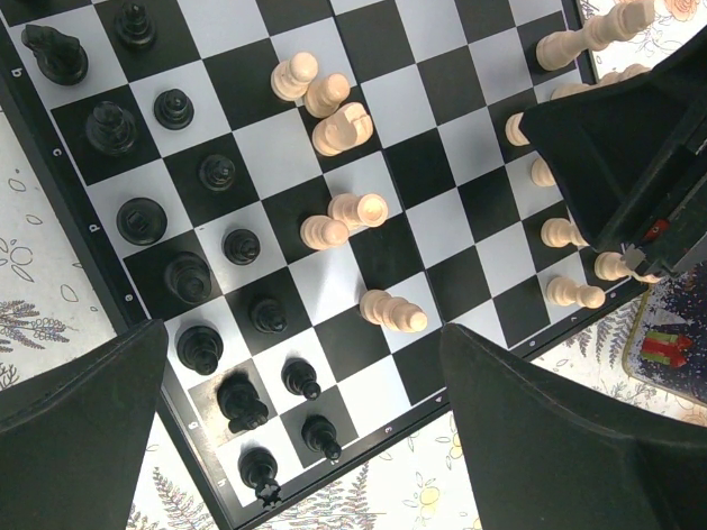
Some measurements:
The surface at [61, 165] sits 18 cm from the camera.
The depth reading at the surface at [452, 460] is 28 cm.
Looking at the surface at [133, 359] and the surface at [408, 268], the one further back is the surface at [408, 268].
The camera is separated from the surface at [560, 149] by 22 cm.
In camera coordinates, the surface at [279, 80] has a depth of 20 cm.
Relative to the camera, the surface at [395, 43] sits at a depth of 23 cm.
